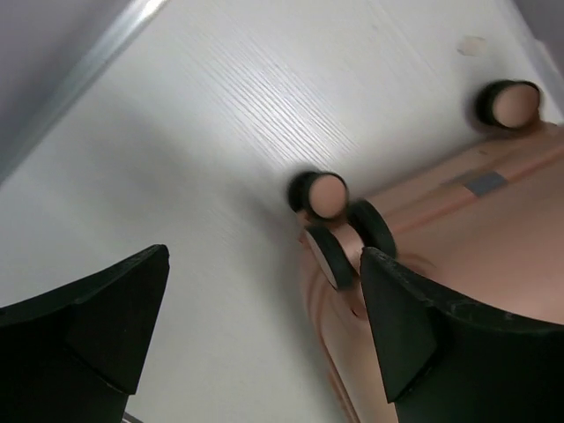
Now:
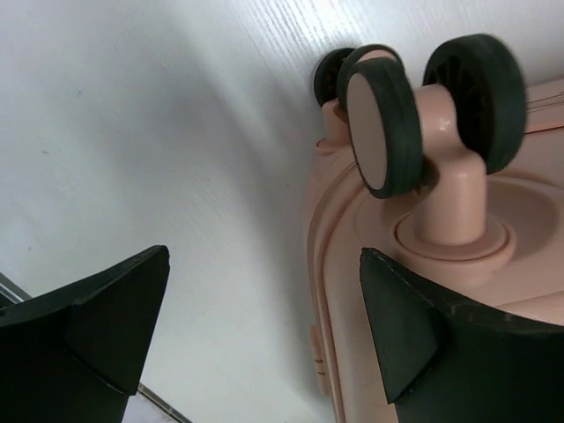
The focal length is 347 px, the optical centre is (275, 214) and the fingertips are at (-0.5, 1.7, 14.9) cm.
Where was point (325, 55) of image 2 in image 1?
[292, 175]
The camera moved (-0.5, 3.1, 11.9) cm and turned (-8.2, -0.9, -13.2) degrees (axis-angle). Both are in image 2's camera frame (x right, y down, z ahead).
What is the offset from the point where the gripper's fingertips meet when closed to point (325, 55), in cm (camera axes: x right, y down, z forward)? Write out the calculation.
Match in image 1: (292, 175)
Lens distortion: small
With the camera's turn undone = (292, 175) rotated by (8.2, 0.9, 13.2) degrees = (312, 130)
Parallax in y = 130 - 55 = 75 px
Pixels from centre = 130 - 214 = -84 px
Depth = (focal length * move down - pixels from centre * move ahead) / parallax = (347 * 3.1 - (-84) * 11.9) / 75 = (1075.7 - (-999.6)) / 75 = 2075.3 / 75 = 27.7 cm
Right of the camera = (x - centre x) * depth / focal length = (325 - 275) * 27.7 / 347 = 4.0 cm
Down from the camera = (y - centre y) * depth / focal length = (55 - 214) * 27.7 / 347 = -12.7 cm
Offset = (right, down, depth) - fingertips = (4.0, -12.7, 27.7) - (-0.5, 1.7, 14.9) = (4.5, -14.4, 12.8) cm
Between the fingers? no
